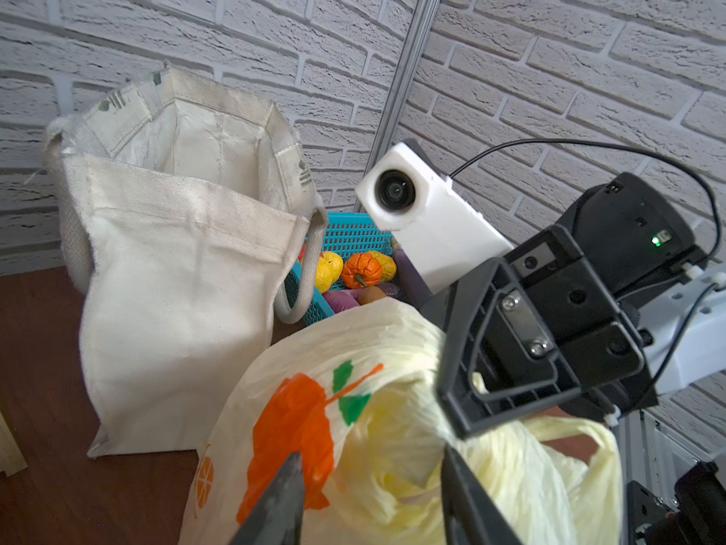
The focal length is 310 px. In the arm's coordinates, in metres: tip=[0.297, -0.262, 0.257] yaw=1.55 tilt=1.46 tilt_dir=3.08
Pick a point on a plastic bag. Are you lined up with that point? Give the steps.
Plastic bag: pixel (334, 396)
Spot straight below the gripper: below the picture
Offset right in the picture ≈ -0.014 m
Offset up in the picture ≈ 0.017 m
Picture right, in the arm's axes = (cos(yaw), sin(yaw)) = (cos(1.55), sin(1.55)) = (0.021, 1.000)
Picture up, in the arm's axes = (-sin(yaw), cos(yaw)) = (-1.000, 0.021)
Move = offset right · picture right + offset up · picture up = -0.014 · (0.021, 1.000) + 0.017 · (-1.000, 0.021) = (-0.017, -0.014) m
Target = tip + move = (0.297, -0.262) + (-0.017, -0.014) = (0.280, -0.276) m
Length of the move = √((-0.017)² + (-0.014)²) = 0.022 m
Lined up (within 0.02 m)? 0.022 ≥ 0.02, so no
